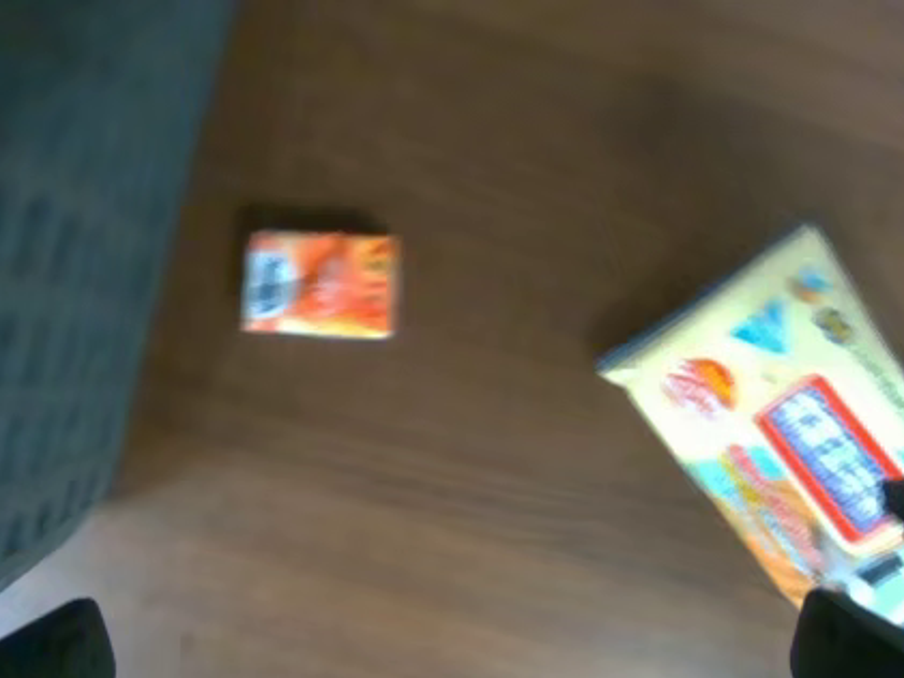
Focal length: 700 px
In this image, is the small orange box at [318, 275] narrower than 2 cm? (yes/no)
no
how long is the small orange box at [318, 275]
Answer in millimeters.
78 mm
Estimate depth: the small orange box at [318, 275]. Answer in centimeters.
36.0 cm
